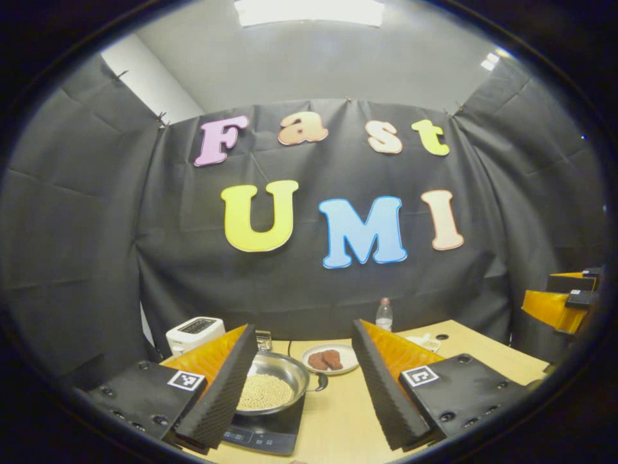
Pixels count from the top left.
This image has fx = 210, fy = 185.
### Are the camera and the spot at [390, 283] more than 2m apart? Return a boolean.
false

### What is the depth separation between the spot at [411, 287] and the spot at [185, 160], the farther of the two (m)?
about 0.129m

### Range to the spot at [349, 281] (m)?
about 0.843m

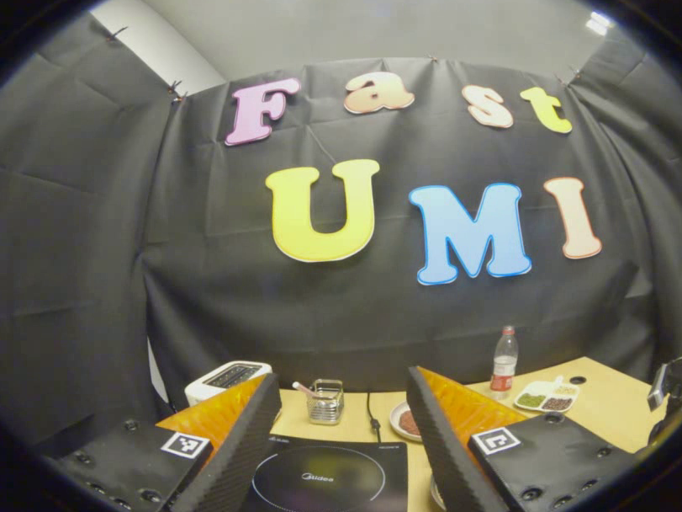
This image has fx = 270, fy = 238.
### Are the camera and the spot at [140, 136] more than 0.3m apart? Return a boolean.
true

### Range to the spot at [483, 136] (m)?
about 0.759m

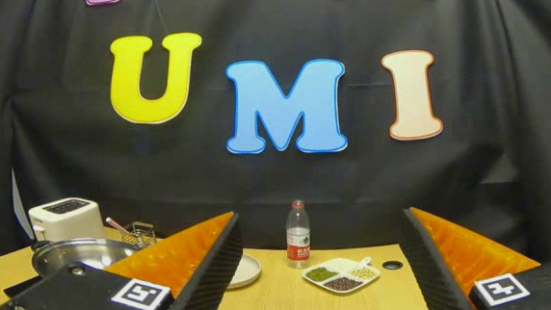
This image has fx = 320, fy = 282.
### Are the camera and the spot at [248, 194] more than 0.5m apart? Return a boolean.
true

### Range to the spot at [170, 159] (m)?
about 0.930m

